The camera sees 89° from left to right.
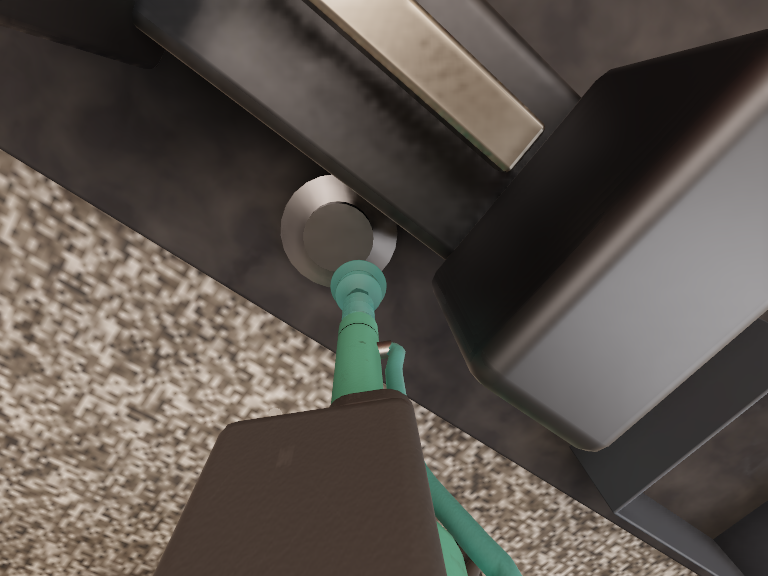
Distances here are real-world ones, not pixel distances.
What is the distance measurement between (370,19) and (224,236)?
0.696ft

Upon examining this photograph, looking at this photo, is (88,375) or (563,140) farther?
(88,375)

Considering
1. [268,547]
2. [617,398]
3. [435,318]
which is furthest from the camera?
[435,318]

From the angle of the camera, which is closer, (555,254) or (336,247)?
(555,254)

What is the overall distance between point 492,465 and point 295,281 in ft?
0.967

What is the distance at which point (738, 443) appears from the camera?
0.418m

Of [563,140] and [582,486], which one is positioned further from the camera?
[582,486]

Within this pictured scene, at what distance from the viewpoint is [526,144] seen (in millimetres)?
160

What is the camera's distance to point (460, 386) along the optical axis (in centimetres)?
37.1

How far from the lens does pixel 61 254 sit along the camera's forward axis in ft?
1.043

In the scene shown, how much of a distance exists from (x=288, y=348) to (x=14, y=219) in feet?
0.770

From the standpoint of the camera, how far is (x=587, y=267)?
0.455ft

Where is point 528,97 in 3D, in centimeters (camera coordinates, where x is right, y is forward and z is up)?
(7.9, 21.3, 10.4)

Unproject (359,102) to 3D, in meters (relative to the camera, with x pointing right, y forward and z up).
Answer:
(-0.013, 0.210, 0.099)

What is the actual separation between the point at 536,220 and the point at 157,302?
312 millimetres

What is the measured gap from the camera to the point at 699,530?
0.466 m

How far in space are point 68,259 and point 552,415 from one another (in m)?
0.371

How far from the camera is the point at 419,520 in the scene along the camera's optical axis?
43 mm

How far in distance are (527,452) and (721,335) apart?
0.982 ft

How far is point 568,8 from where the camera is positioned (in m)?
0.264

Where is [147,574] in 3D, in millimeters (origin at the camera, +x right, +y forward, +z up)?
(-277, 460, -336)

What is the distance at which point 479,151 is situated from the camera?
164mm

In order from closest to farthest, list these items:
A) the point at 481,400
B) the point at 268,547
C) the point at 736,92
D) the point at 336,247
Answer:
1. the point at 268,547
2. the point at 736,92
3. the point at 336,247
4. the point at 481,400
